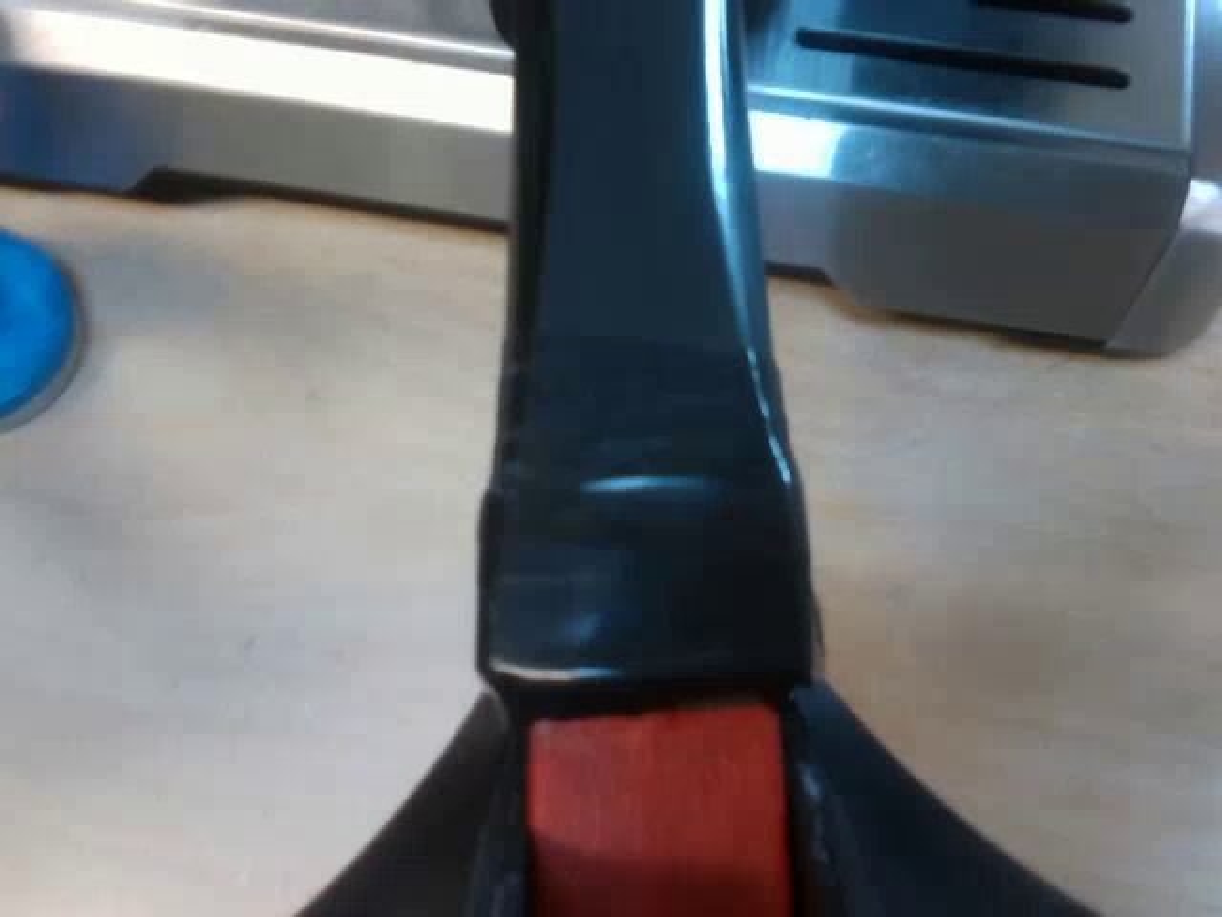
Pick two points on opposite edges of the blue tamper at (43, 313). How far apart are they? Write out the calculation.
Physical size ~ 4.0 cm
Endpoints: (43, 247), (43, 411)
Size in pixels = 411 - 247 = 164 px
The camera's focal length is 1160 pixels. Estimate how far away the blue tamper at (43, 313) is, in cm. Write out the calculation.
Depth = focal length * physical size / size in pixels = 1160 * 4.0 / 164 = 28.3 cm
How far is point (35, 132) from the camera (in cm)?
25.3
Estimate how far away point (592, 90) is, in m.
0.103
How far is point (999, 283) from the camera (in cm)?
24.7
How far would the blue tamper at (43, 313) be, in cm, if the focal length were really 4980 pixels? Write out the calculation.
Depth = focal length * physical size / size in pixels = 4980 * 4.0 / 164 = 121.5 cm
